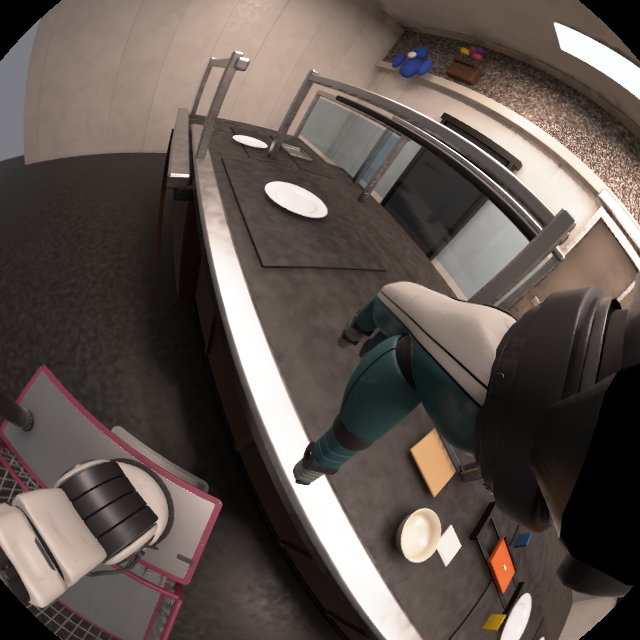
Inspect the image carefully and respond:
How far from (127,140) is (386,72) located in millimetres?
4057

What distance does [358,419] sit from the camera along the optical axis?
9.4cm

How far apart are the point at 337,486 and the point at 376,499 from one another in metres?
0.108

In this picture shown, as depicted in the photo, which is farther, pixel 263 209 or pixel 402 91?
pixel 402 91

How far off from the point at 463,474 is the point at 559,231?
70.7 cm

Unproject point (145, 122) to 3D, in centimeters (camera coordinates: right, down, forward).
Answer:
(-239.1, -270.6, 201.0)

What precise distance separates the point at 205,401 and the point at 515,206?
6.464 feet

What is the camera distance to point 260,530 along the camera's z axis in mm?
937

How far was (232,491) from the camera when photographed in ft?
3.329

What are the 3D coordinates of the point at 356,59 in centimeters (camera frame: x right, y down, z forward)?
(56.9, -405.8, 229.3)

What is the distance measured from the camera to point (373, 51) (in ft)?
7.168

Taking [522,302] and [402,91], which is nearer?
[522,302]

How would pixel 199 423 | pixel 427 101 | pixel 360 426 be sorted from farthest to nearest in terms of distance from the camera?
1. pixel 427 101
2. pixel 199 423
3. pixel 360 426

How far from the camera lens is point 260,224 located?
31.92 inches

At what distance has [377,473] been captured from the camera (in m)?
0.487

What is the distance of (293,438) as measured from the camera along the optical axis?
403 millimetres

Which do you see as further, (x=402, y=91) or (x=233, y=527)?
(x=402, y=91)

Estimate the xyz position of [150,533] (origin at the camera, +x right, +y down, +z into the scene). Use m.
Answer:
(-0.198, 0.249, 0.162)

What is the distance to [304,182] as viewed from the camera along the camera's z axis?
125.6 cm

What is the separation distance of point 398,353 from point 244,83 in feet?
13.339

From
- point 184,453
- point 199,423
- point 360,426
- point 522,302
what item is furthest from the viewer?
point 522,302

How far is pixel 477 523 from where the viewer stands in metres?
0.472

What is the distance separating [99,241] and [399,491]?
2.438 meters
